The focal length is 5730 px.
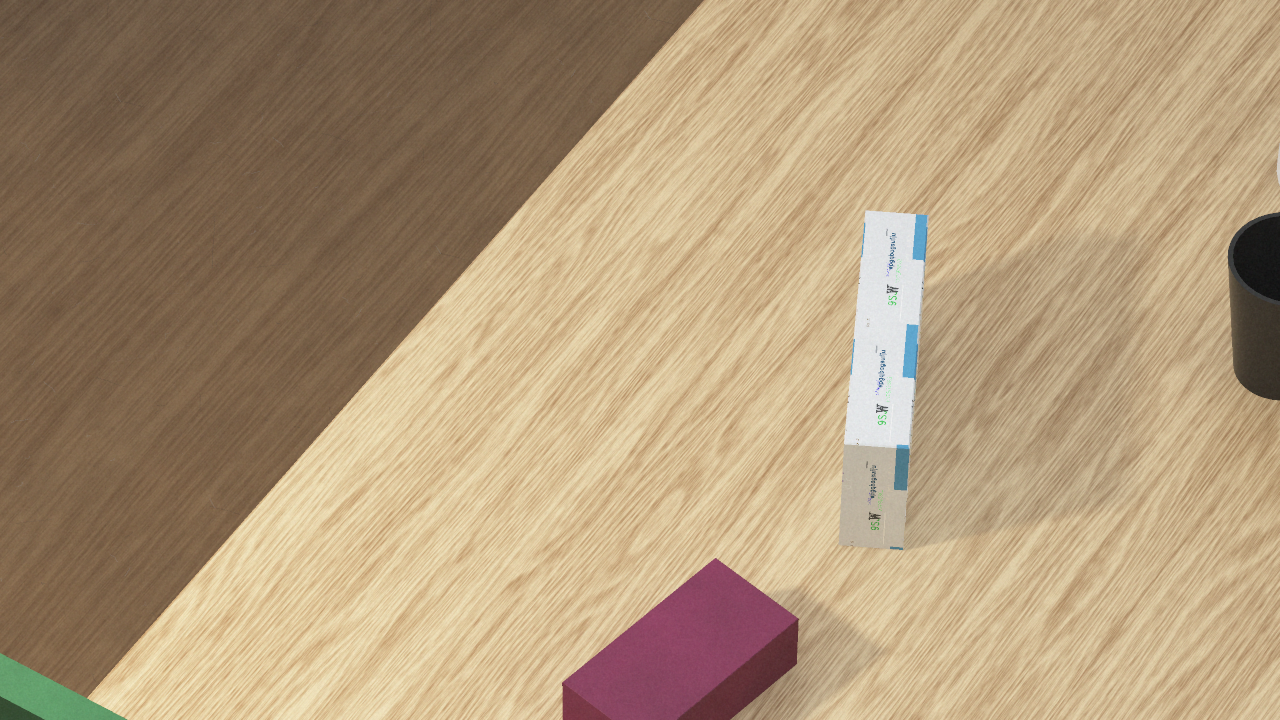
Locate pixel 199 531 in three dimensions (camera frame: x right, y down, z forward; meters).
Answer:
(-0.319, 0.124, 4.143)

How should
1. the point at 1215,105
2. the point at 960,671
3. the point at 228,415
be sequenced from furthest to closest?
the point at 228,415 → the point at 1215,105 → the point at 960,671

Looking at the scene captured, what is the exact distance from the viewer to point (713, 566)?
313.3cm

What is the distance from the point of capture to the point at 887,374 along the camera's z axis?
3.163 metres

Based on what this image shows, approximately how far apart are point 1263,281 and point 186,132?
134.5 centimetres

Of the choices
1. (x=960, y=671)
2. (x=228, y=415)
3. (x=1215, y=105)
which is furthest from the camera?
(x=228, y=415)

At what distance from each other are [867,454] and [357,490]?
0.297m

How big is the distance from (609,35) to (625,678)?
4.801 ft

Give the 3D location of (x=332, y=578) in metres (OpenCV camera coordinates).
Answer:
(-0.171, 0.121, 3.177)

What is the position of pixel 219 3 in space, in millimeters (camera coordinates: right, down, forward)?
(-330, -280, 4501)

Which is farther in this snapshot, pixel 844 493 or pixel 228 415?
pixel 228 415

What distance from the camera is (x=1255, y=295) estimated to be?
125.96 inches

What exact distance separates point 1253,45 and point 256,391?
1.036 metres

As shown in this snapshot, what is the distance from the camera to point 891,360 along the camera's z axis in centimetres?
317.0

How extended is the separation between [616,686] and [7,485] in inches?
46.64

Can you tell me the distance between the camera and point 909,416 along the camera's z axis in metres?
3.143

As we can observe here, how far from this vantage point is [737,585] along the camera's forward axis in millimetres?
3124

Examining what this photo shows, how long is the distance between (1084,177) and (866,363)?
0.279m

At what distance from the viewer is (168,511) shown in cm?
415.5

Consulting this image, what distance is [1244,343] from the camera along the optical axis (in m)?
3.243

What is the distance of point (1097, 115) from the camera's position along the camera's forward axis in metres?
3.418

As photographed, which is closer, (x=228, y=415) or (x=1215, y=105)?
(x=1215, y=105)

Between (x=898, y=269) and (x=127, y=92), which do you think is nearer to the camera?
(x=898, y=269)
